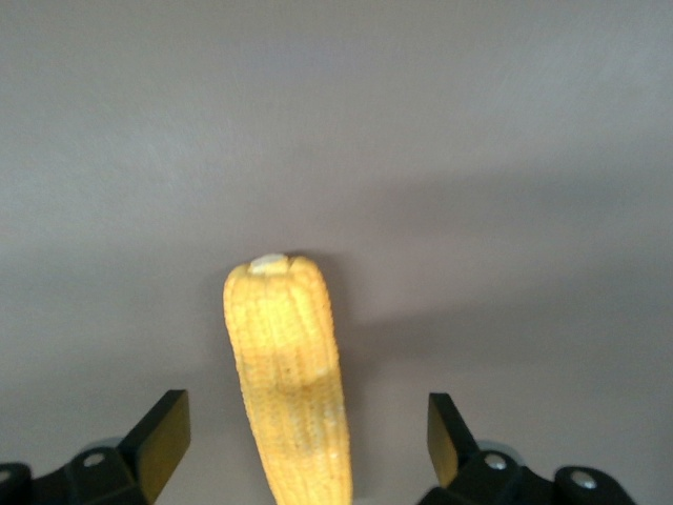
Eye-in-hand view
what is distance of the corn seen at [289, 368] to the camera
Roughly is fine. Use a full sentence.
The corn seen at [289, 368] has a depth from the camera of 182 mm.
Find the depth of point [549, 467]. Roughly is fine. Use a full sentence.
In this image, the depth of point [549, 467] is roughly 240 mm.
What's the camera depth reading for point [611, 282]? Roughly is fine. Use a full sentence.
Measured from the camera, point [611, 282] is 217 mm away.
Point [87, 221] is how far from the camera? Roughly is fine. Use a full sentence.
The depth of point [87, 221] is 214 mm.
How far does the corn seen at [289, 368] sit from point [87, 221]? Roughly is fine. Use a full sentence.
Point [87, 221] and the corn seen at [289, 368] are 135 mm apart.
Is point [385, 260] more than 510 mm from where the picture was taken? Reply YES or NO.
NO
